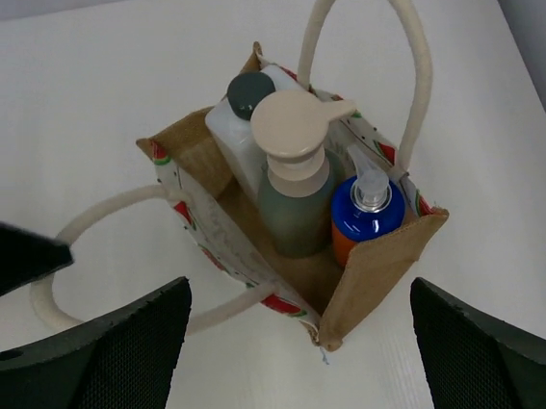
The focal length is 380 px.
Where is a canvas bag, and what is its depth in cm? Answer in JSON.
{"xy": [187, 140], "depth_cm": 31.3}
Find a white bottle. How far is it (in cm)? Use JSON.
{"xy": [227, 121], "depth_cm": 28.2}
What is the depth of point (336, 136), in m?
0.344
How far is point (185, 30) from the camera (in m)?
0.525
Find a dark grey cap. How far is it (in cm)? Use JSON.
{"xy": [248, 88], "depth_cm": 27.1}
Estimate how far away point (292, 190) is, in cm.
27.7
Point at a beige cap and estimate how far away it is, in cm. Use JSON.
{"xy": [290, 121], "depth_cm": 22.9}
